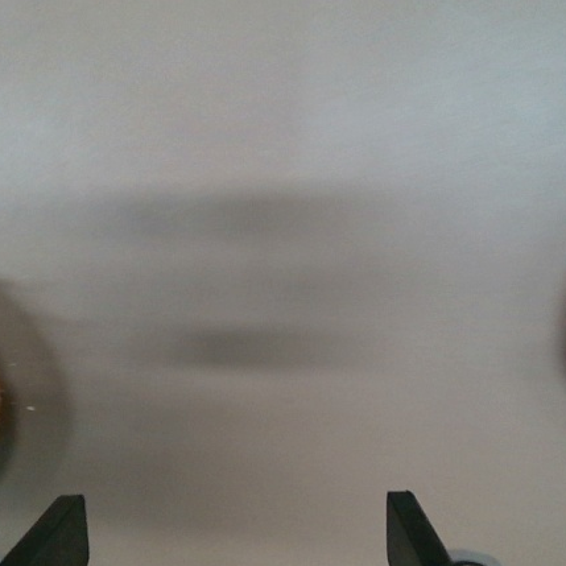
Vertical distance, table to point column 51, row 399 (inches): 0.0
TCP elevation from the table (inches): 8.3
